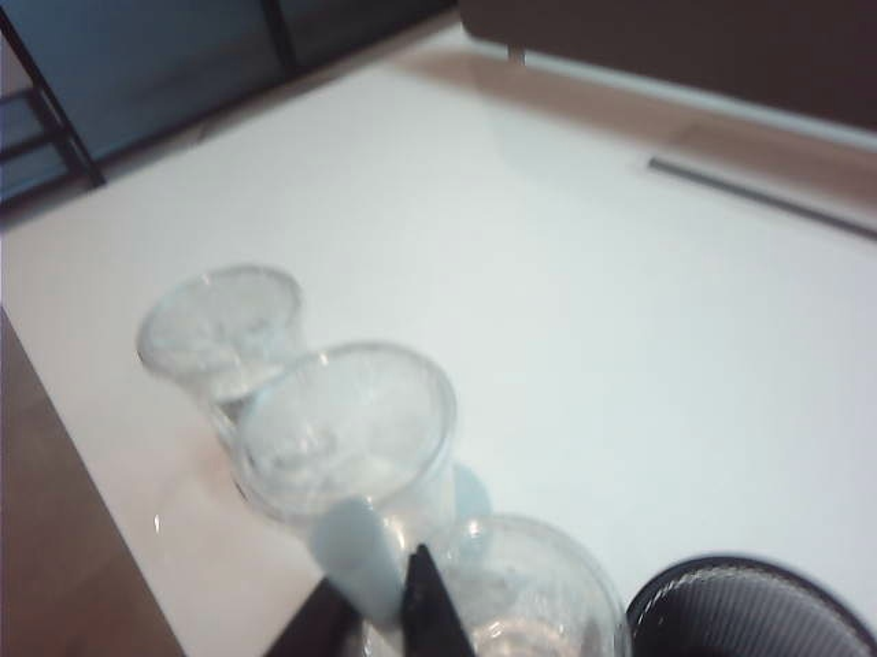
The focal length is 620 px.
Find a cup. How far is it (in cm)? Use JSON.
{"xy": [221, 336], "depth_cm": 35.1}
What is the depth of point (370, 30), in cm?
319.1
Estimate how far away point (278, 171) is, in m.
0.762
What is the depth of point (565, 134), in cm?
71.9
